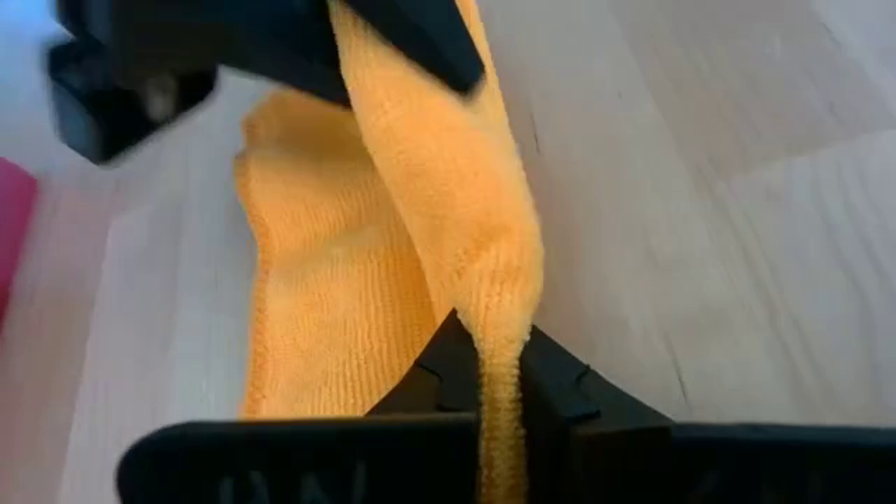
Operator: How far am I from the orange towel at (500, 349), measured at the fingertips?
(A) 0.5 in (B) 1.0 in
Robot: B
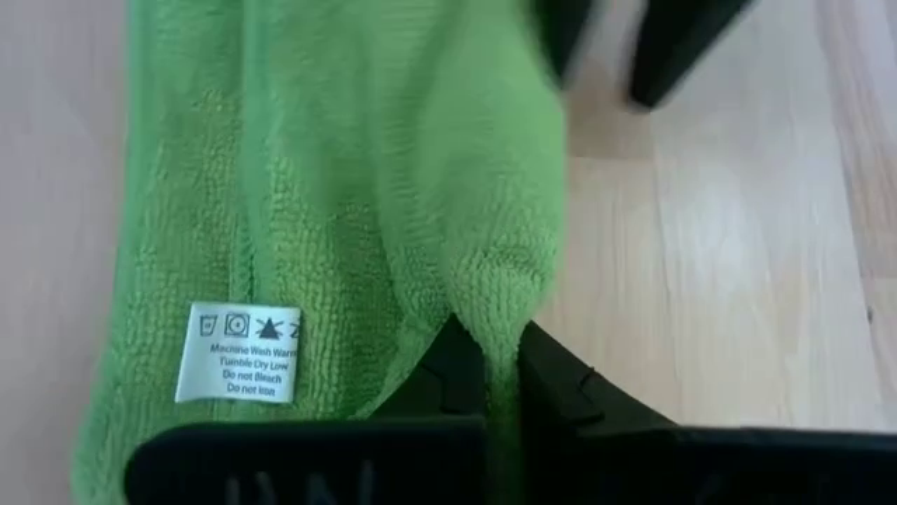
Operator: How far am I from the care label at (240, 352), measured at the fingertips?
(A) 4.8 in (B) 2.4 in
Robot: B
